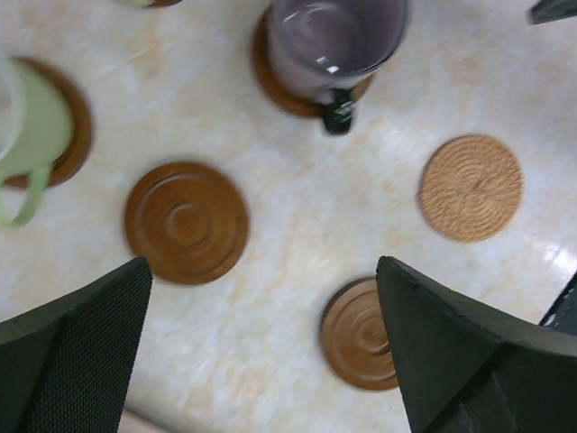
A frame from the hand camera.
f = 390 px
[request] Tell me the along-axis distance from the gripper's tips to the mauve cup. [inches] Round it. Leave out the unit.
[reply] 10
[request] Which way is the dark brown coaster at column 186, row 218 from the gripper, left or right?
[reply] left
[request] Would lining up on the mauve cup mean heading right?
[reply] yes
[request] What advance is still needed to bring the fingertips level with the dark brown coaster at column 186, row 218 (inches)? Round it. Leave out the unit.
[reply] 5
